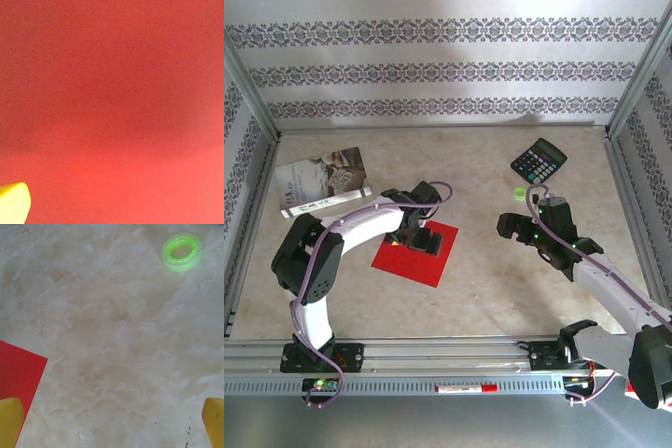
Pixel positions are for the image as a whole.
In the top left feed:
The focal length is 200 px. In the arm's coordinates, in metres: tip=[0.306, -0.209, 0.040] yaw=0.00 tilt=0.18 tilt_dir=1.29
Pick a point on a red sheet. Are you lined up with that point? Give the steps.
Red sheet: pixel (129, 100)
Going straight down, the gripper lands at: (125, 164)
Error right in the picture ≈ 0.002 m
Error up in the picture ≈ 0.039 m
Picture right, in the arm's axes = (cos(yaw), sin(yaw)) = (cos(0.00), sin(0.00)) = (1.000, 0.000)
Picture up, in the arm's axes = (-sin(yaw), cos(yaw)) = (0.000, 1.000)
Move = error right * picture right + error up * picture up = 0.002 * (1.000, 0.000) + 0.039 * (0.000, 1.000) = (0.002, 0.039) m
New position = tip + move = (0.306, -0.209) + (0.002, 0.039) = (0.308, -0.170) m
Length of the move = sqrt(0.002^2 + 0.039^2) = 0.039 m
Lined up (within 0.02 m)? 0.039 >= 0.02, so no
